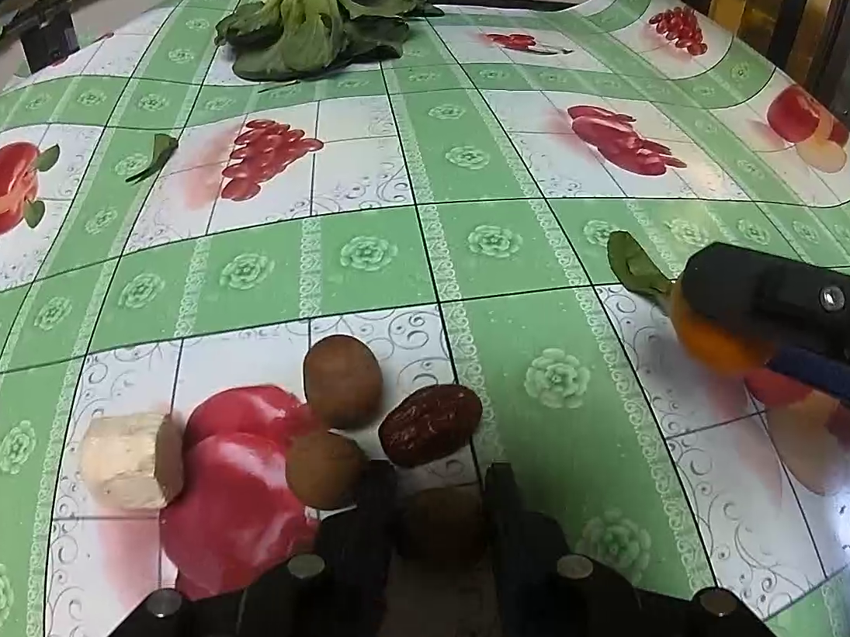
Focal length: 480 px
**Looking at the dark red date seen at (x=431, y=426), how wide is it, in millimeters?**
20 mm

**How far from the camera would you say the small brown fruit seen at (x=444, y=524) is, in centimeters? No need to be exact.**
11 cm from the camera.

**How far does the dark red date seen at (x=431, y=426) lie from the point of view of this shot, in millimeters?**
126 mm, roughly.

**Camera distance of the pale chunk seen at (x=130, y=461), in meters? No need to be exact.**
About 0.10 m.

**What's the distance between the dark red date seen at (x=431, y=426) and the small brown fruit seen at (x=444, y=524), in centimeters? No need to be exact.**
approx 3 cm

